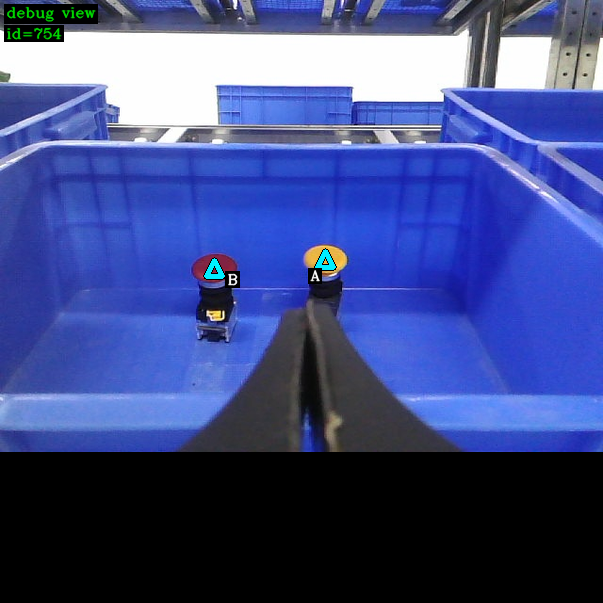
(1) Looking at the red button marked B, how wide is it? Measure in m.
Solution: Best guess: 0.038 m.
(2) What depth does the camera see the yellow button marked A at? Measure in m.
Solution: That's 0.408 m.
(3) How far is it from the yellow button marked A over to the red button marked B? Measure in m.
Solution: Just about 0.097 m.
